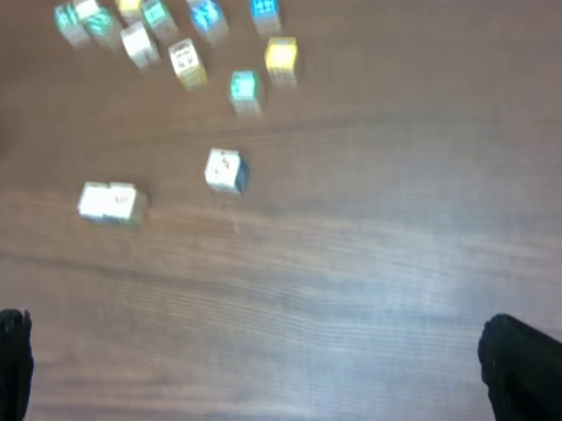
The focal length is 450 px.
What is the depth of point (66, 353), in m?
0.44
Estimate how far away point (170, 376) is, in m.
0.40
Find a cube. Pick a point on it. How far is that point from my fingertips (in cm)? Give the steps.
Where the fingertips would meet: at (267, 335), depth ≈ 9.5 cm
Cube: at (225, 166), depth ≈ 44.0 cm
Forward = object depth - fingertip depth = 44.0 - 9.5 = 34.5 cm
Right of the fingertips ≈ -4.3 cm
Down from the fingertips ≈ -4.0 cm
Distance = √(forward² + right² + down²) = √(34.5² + (-4.3)² + (-4.0)²) = 35.0 cm
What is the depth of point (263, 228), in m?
0.44
